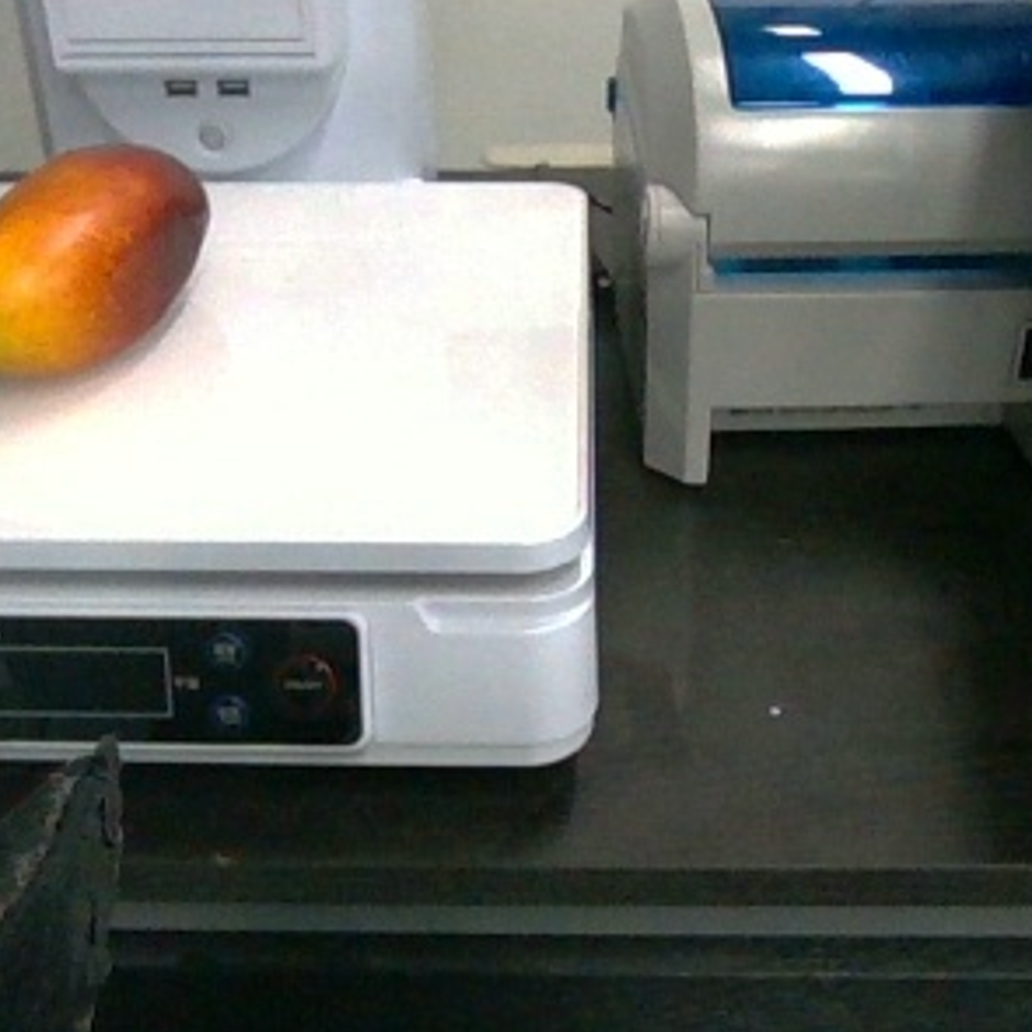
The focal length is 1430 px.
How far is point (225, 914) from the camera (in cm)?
38.7
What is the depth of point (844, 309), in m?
0.516
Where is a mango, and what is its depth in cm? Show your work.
Location: (78, 260)
Endpoints: (2, 196), (141, 335)
Apparent size = √((141 − 2)² + (335 − 196)²) = 197 px
Real size ≈ 5.9 cm
Distance from the camera = focal length × real size ÷ apparent size = 1430 × 5.9 ÷ 197 = 42.8 cm
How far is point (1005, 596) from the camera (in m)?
0.494
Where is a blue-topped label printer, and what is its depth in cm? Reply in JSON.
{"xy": [862, 148], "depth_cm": 49.0}
